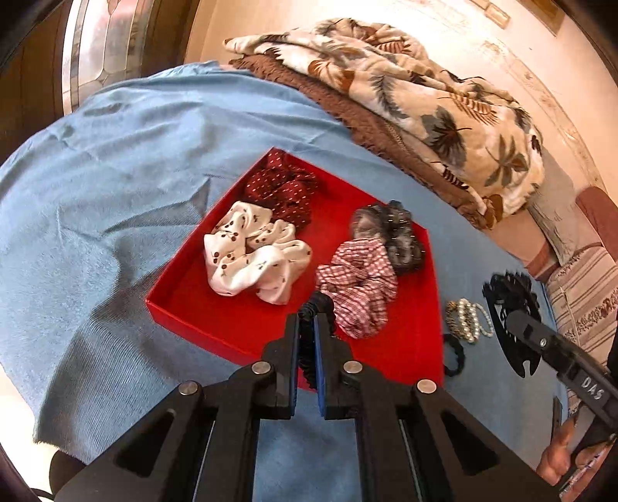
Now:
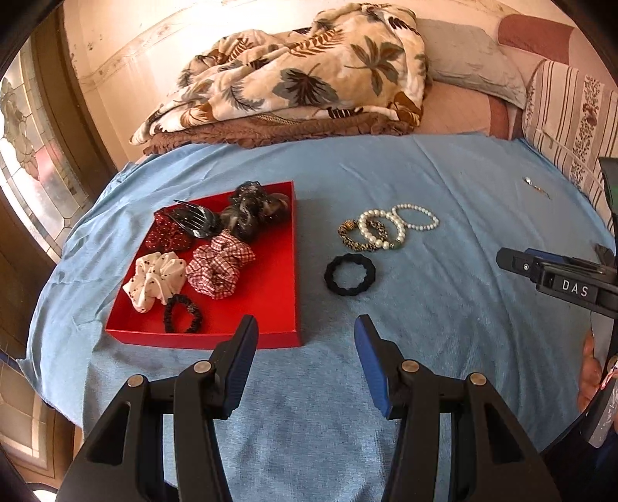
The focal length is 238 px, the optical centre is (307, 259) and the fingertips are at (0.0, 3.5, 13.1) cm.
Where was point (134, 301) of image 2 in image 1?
[223, 274]
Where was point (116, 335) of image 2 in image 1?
[161, 318]
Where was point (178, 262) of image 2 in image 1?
[305, 250]
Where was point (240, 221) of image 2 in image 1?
[393, 250]
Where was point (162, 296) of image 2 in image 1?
[278, 291]
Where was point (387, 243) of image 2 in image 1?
[472, 338]
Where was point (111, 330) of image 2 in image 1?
[154, 305]
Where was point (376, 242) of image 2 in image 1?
[467, 333]
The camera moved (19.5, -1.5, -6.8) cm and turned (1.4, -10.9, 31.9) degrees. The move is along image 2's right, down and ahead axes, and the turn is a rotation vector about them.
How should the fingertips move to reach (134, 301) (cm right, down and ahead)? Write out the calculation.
In image 1: (223, 274)
Lens distortion: too large to triangulate
Depth ≈ 22.6 cm
Right of the camera ≈ -20.7 cm
Down from the camera ≈ 5.0 cm
Offset = (right, down, depth) - fingertips = (-20.7, 5.0, 22.6) - (0.0, 3.5, 13.1) = (-20.7, 1.5, 9.5) cm
Between the fingers? no
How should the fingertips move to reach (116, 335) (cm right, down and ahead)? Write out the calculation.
In image 1: (161, 318)
Lens distortion: too large to triangulate
Depth ≈ 20.2 cm
Right of the camera ≈ -22.5 cm
Down from the camera ≈ 9.0 cm
Offset = (right, down, depth) - fingertips = (-22.5, 9.0, 20.2) - (0.0, 3.5, 13.1) = (-22.5, 5.5, 7.1) cm
Between the fingers? no
